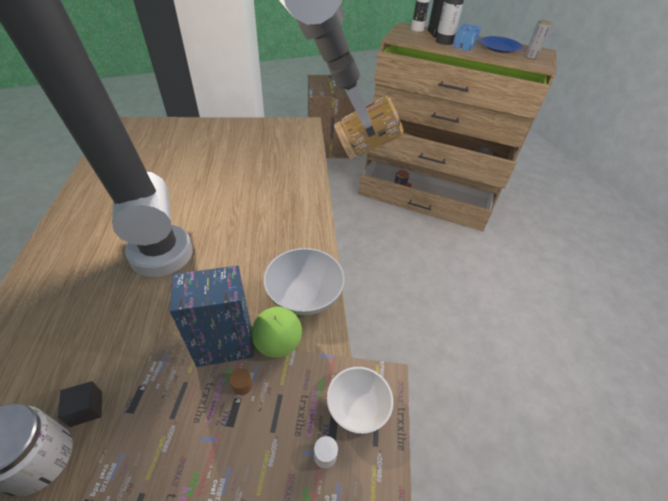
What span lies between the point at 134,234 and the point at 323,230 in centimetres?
38.0

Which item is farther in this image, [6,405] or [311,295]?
[311,295]

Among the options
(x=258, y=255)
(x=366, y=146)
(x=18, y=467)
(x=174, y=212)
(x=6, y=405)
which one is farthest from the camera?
(x=174, y=212)

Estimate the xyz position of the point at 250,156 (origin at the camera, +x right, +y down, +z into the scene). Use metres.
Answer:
(-0.230, -0.258, 1.038)

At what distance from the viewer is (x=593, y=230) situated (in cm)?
199.4

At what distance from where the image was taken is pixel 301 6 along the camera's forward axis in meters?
0.535

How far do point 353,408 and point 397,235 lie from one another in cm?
138.5

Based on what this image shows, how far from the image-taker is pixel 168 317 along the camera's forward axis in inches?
26.80

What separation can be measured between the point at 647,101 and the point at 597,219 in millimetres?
657

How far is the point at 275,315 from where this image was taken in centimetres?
59.2

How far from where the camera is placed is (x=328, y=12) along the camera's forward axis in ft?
1.815

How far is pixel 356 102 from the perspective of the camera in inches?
25.15

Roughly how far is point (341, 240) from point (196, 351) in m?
1.312

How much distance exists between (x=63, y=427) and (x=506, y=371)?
4.524 ft

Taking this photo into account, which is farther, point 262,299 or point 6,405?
point 262,299

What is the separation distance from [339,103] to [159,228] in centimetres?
163.2

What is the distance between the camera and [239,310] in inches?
20.79

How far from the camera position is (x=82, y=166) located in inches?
38.21

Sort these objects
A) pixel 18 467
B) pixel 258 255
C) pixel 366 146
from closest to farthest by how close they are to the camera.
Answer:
pixel 18 467
pixel 366 146
pixel 258 255

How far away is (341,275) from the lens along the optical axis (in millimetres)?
712

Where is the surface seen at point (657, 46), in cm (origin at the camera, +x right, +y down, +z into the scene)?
(162.2, -102.3, 189.4)

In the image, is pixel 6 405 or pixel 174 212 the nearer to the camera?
pixel 6 405

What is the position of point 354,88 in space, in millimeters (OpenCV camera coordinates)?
(34, -267, 621)
